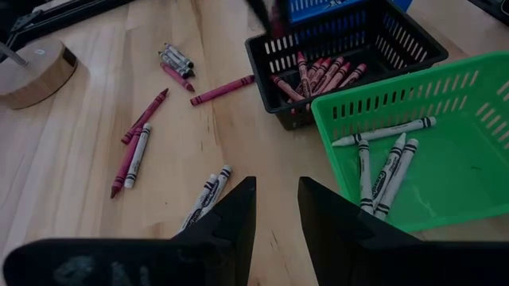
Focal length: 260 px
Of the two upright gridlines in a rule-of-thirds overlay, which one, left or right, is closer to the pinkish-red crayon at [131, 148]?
Left
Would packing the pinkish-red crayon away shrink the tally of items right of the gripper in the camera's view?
No
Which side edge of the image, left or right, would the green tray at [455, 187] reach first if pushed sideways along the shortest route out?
Right
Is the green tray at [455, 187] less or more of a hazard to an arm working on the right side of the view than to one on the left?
More
